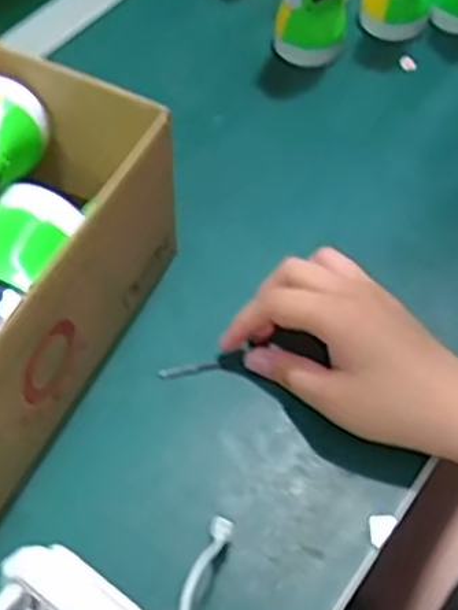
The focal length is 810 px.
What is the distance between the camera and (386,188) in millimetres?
544

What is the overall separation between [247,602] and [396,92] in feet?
1.211

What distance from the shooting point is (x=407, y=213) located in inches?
21.23

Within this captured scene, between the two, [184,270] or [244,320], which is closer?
[244,320]

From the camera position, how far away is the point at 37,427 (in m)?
0.411

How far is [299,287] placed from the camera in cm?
43.0

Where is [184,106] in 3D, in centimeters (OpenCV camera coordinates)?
(-3.3, -14.5, 59.3)

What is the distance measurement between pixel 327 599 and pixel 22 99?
0.306m

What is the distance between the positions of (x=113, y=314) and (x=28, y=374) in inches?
3.03

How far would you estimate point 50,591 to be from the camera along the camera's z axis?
34.1 centimetres

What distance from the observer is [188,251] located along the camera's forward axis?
0.532m

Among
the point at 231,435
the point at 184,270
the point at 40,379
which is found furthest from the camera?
the point at 184,270

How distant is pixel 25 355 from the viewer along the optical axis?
37.3cm

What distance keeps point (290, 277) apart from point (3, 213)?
0.496 ft

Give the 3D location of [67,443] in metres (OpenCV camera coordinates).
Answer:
(-0.087, 0.074, 0.435)

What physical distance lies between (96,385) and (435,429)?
18.3 centimetres

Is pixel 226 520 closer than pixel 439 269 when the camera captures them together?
Yes

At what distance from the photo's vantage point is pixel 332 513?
0.420 metres

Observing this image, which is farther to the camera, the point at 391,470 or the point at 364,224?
the point at 364,224

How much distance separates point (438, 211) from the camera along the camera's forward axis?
1.756 feet

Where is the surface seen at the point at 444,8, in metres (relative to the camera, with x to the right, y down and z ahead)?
(0.167, -0.229, 0.632)

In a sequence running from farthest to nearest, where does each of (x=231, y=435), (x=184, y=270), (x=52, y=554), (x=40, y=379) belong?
(x=184, y=270)
(x=231, y=435)
(x=40, y=379)
(x=52, y=554)

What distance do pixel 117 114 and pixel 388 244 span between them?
20.4 cm
